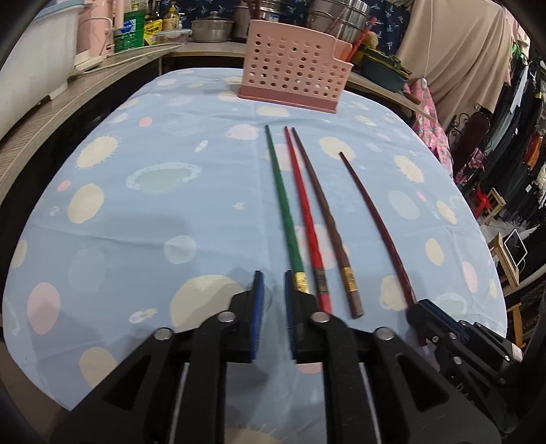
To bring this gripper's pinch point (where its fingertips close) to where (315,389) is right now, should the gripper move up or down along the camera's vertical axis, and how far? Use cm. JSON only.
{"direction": "down", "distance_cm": 7.1}

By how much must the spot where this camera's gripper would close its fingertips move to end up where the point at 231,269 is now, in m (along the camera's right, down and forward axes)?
(-0.029, -0.002, 0.009)

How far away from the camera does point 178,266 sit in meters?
0.13

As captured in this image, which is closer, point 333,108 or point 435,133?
point 333,108

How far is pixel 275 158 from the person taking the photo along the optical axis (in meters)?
0.22

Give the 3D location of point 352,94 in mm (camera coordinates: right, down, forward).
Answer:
(225, -363, 492)

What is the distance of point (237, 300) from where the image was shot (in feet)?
0.31

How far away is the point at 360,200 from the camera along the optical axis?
0.21 metres

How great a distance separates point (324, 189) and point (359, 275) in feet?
0.31

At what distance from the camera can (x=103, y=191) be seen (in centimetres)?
15.3

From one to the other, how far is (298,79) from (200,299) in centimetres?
34.3

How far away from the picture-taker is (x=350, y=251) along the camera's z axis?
0.17 m

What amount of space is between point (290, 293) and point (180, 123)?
0.818 feet

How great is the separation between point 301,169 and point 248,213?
0.09 m

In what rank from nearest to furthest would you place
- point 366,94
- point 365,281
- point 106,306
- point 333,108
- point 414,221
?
point 106,306
point 365,281
point 414,221
point 333,108
point 366,94

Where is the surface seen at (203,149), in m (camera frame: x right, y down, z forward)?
(-0.075, -0.077, 0.209)

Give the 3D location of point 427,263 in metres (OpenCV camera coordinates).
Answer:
(0.162, 0.045, 0.175)

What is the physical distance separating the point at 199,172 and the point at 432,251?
26.5 centimetres

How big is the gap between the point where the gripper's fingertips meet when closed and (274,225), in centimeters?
4.9

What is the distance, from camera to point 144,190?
0.536 feet

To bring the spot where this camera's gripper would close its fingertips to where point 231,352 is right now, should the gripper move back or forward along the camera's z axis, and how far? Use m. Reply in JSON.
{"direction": "back", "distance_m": 0.066}

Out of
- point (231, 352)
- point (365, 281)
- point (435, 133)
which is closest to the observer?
point (231, 352)

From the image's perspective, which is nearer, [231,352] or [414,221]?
[231,352]

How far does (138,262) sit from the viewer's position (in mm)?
126

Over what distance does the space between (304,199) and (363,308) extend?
0.345ft

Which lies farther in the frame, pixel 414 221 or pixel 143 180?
pixel 414 221

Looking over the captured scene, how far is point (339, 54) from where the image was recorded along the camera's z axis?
291 millimetres
